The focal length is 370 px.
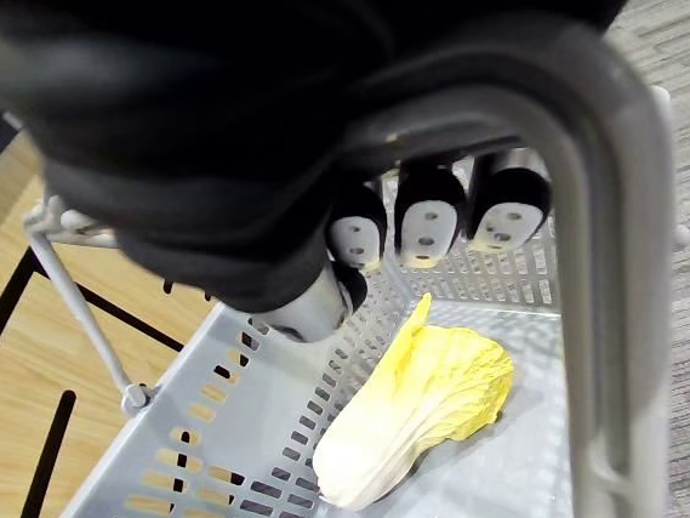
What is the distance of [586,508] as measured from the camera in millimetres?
65

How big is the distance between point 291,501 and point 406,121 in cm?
31.1

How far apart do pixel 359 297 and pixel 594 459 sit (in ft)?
0.232

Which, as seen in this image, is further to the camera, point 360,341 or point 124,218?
point 360,341

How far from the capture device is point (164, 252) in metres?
0.069

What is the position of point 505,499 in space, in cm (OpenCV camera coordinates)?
(11.4, 17.1, 25.1)

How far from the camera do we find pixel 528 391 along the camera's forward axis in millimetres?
287

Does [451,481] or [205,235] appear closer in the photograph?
[205,235]

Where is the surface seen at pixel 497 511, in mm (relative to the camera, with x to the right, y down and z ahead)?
(108, 179, 248)

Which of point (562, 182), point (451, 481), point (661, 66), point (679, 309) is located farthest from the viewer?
point (661, 66)

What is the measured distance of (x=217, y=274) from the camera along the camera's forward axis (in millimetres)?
73

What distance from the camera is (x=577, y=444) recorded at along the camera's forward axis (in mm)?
63

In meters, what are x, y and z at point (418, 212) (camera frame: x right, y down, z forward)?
(0.018, -0.011, 0.090)

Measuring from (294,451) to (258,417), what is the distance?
1.95 inches

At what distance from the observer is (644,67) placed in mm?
909

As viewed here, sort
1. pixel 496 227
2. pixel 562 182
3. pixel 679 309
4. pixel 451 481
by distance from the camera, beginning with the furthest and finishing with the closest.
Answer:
pixel 679 309, pixel 451 481, pixel 496 227, pixel 562 182

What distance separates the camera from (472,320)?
350mm

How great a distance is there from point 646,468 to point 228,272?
81 millimetres

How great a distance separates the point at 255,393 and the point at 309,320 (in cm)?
18.9

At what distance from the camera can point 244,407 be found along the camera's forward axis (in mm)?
252

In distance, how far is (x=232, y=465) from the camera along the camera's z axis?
246mm

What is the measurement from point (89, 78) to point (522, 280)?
329 mm

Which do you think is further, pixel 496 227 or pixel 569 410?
pixel 496 227
